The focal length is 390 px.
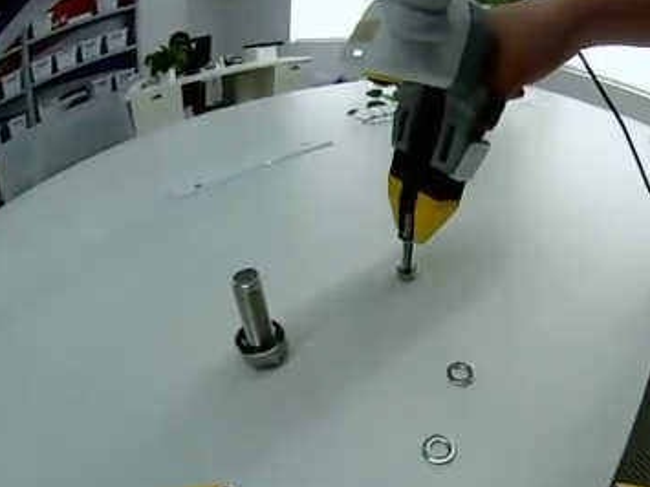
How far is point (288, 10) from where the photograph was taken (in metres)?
3.772

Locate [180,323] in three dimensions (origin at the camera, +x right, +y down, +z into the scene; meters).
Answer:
(-0.120, 0.059, 0.299)

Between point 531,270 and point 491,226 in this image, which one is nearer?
point 531,270

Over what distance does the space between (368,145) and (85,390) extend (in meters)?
0.572

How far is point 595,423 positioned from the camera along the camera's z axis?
0.591 ft

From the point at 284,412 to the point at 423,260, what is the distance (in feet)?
0.636

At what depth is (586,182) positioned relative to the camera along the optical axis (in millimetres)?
550

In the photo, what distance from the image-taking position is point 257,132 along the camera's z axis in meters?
0.806

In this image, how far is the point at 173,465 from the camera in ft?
0.620

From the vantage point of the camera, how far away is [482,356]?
0.794 ft

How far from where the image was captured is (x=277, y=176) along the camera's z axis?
55.7 centimetres

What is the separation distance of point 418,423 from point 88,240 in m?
0.471

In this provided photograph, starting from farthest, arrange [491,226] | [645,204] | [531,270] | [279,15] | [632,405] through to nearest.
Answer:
[279,15] → [645,204] → [491,226] → [531,270] → [632,405]

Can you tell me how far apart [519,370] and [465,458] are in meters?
0.082

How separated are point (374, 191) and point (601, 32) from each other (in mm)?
337

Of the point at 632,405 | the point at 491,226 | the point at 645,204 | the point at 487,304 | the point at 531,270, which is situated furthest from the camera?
the point at 645,204

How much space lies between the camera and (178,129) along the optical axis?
0.968m

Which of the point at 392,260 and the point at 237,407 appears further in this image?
the point at 392,260

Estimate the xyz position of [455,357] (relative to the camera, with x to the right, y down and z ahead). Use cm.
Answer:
(8.7, 7.7, 24.3)

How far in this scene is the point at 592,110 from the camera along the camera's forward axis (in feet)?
4.552

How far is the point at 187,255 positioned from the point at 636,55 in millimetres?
2732

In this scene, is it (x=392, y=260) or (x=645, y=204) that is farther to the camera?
(x=645, y=204)

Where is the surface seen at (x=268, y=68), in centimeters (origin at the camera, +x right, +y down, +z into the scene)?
(-54.0, -150.3, 308.1)
